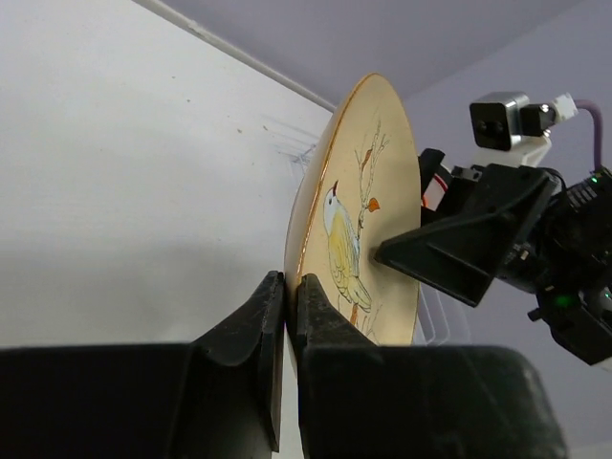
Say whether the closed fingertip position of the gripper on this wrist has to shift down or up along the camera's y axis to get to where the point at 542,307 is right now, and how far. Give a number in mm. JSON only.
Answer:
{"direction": "down", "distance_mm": 47}

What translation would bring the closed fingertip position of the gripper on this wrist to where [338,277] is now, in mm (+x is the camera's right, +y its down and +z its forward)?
(20, 4, 30)

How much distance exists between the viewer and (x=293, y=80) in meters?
0.756

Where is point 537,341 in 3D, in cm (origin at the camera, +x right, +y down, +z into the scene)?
(47.8, 22.3, 77.2)

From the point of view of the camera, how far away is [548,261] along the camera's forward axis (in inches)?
12.10

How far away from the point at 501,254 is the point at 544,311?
0.123 metres

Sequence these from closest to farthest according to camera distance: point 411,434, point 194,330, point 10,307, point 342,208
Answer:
1. point 411,434
2. point 342,208
3. point 10,307
4. point 194,330

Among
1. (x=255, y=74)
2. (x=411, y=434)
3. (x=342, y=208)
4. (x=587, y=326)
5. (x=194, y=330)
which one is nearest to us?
(x=411, y=434)

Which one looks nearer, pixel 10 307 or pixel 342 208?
pixel 342 208

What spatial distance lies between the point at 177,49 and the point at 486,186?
427mm

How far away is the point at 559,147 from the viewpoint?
2.497ft

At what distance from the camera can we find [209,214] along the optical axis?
43.7cm

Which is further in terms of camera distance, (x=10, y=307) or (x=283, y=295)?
(x=10, y=307)

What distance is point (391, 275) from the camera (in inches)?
9.22

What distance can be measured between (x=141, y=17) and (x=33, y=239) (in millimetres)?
321

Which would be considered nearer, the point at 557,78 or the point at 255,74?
the point at 255,74

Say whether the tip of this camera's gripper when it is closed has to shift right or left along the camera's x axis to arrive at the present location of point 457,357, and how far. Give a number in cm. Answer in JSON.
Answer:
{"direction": "right", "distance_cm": 1.9}

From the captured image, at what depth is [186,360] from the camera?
36 mm

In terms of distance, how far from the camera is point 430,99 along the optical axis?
914mm

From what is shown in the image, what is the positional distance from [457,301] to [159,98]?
74.5 centimetres

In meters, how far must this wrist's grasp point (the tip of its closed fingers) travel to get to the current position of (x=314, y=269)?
0.013

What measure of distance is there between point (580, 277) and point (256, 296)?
310 mm

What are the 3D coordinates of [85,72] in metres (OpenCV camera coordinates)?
(-0.219, -0.160, 0.363)

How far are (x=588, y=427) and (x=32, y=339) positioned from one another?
918 millimetres

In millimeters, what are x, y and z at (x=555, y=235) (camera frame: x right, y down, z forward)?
(199, 0, 299)

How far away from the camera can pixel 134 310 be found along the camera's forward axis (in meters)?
0.324

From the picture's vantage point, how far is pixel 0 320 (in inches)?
9.71
